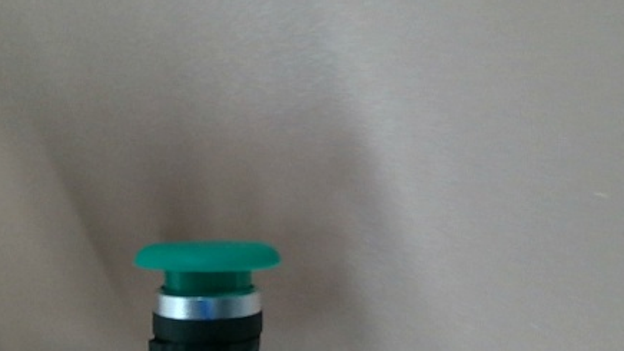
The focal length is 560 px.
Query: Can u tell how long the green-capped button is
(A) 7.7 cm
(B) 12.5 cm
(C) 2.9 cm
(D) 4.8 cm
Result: (C)
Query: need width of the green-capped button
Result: 1.3 cm
